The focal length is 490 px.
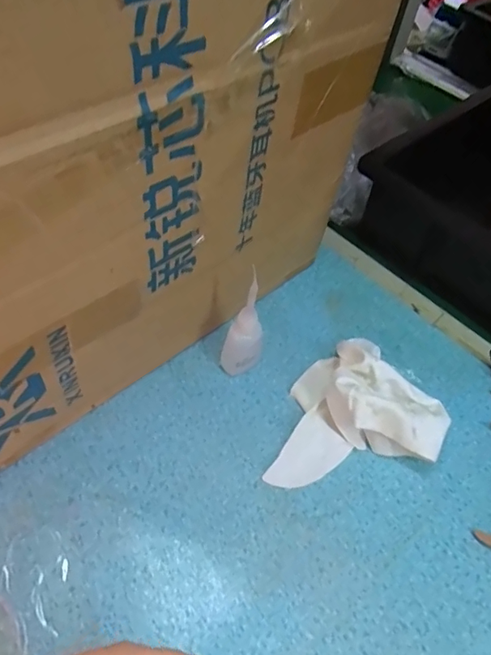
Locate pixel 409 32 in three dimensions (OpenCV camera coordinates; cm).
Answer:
(25.9, -46.5, 77.2)

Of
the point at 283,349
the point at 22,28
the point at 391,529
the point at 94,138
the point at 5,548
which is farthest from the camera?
the point at 283,349

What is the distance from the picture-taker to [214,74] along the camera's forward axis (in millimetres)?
230

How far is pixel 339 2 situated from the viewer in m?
0.261

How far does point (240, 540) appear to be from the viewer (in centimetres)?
32.2

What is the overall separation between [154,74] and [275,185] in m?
0.139

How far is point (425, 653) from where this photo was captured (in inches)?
11.64

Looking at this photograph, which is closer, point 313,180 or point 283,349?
point 313,180

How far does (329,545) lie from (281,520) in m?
0.035

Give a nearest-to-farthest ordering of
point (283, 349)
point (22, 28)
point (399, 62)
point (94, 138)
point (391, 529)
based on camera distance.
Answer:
point (22, 28) < point (94, 138) < point (391, 529) < point (283, 349) < point (399, 62)

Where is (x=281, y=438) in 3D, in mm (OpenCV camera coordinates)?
(27, 84, 372)

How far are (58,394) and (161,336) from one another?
0.083 metres

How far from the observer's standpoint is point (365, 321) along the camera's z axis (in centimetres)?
45.1

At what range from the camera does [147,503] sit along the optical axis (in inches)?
13.02

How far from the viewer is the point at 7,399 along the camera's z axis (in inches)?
11.05

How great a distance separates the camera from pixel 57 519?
0.317 metres

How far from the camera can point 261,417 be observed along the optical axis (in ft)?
1.256

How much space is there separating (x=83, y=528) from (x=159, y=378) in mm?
123

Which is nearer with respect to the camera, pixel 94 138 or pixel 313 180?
pixel 94 138

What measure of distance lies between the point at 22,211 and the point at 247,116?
0.429 ft

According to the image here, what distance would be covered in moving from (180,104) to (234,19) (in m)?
0.044

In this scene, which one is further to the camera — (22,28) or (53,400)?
(53,400)

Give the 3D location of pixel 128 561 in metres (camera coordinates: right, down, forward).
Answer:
(-0.073, 0.146, 0.306)
